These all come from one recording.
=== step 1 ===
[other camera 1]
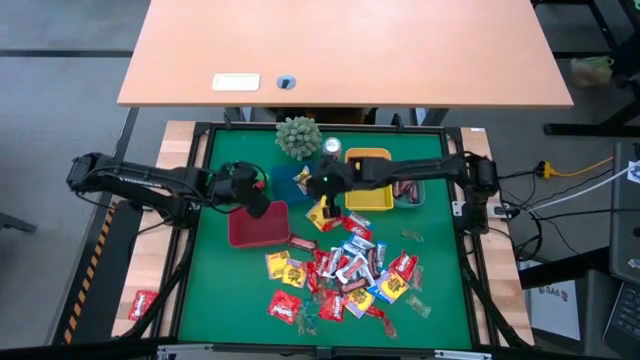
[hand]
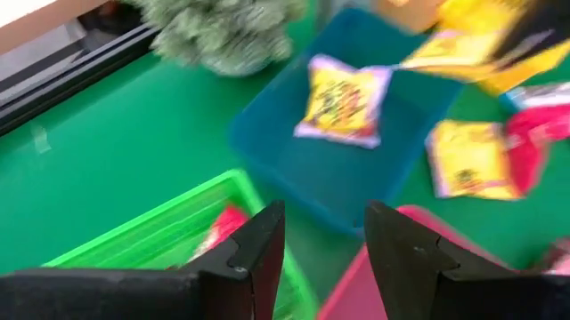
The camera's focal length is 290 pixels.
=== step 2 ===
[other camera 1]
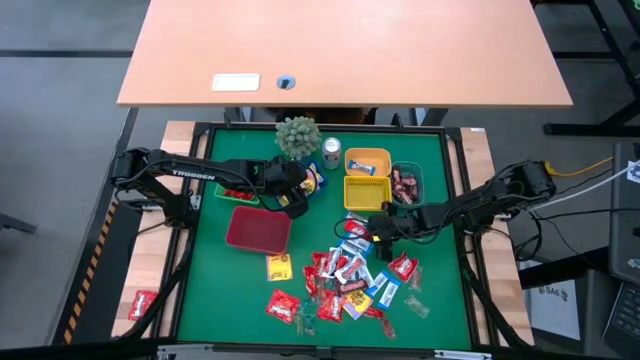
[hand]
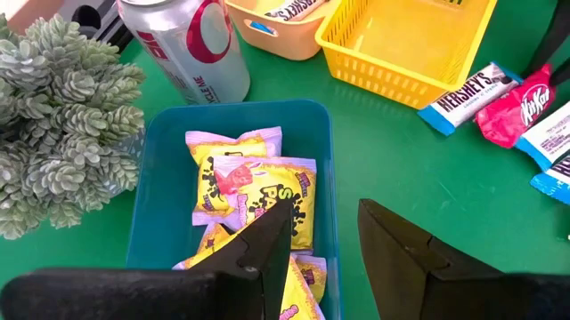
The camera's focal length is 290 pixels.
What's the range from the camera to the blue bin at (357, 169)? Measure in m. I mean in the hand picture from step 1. 0.272 meters
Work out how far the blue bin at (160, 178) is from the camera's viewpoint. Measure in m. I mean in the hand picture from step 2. 0.202 meters
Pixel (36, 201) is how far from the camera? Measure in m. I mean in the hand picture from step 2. 0.163 meters
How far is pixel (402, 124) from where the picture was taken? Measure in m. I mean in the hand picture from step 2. 0.254 meters
